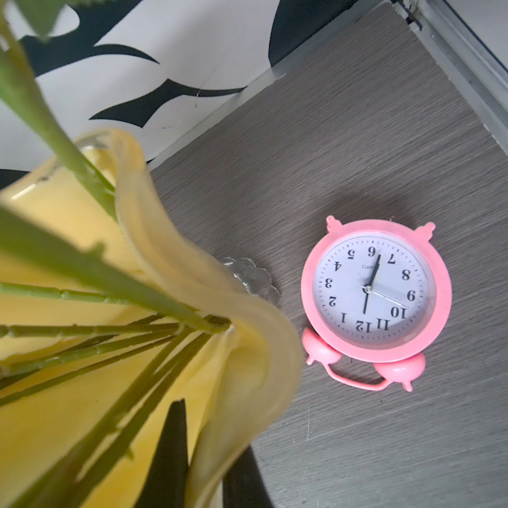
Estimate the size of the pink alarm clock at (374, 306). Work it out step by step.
True span ≈ 13.8 cm
Edge pixels: (369, 389), (381, 220)
Span in the image = √((381 − 369)² + (389 − 220)²) = 169 px
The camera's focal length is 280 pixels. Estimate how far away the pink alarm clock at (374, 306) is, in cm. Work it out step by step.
Distance = focal length × true span / span in the image = 280 × 13.8 / 169 = 22.9 cm
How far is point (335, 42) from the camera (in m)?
0.303
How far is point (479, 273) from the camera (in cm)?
23.1
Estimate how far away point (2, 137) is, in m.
0.288
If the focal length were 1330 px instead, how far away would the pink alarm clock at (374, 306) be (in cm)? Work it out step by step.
Distance = focal length × true span / span in the image = 1330 × 13.8 / 169 = 108.6 cm
